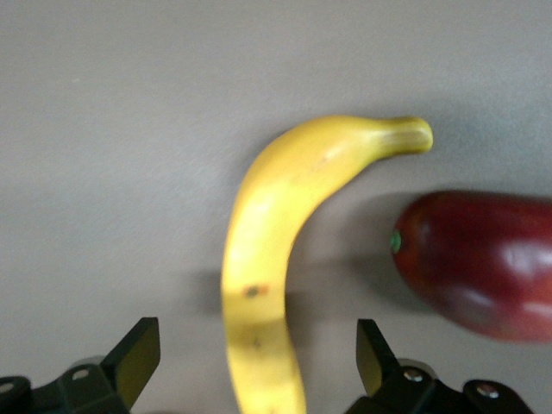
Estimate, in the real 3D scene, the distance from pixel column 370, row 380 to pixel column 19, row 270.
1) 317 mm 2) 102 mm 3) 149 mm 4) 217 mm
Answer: 4)
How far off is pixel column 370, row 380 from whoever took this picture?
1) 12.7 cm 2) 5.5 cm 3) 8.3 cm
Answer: 1)
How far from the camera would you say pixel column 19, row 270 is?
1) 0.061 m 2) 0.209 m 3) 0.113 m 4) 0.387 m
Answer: 2)
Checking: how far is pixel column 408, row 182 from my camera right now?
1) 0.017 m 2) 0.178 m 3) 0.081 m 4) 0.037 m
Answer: 2)
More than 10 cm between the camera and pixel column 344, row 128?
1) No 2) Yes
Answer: 2)
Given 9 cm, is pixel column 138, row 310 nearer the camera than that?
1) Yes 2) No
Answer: 2)
